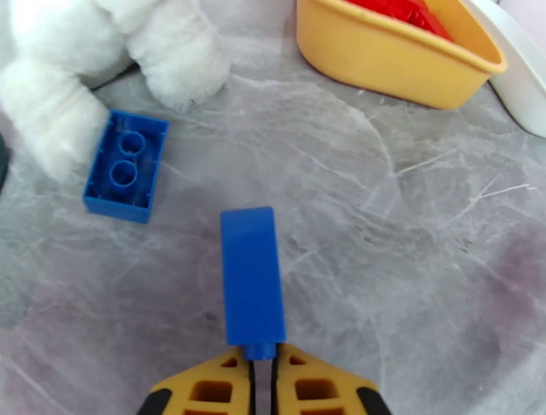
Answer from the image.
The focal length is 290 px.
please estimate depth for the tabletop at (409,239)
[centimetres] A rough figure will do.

About 14 cm.

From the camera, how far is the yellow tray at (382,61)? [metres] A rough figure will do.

About 0.14 m.

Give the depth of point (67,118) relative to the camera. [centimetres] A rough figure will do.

About 11 cm.

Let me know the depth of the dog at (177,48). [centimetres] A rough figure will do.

About 12 cm.

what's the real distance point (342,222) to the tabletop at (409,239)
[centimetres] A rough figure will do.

About 4 cm.

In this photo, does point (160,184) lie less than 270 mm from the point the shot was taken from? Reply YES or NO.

YES.

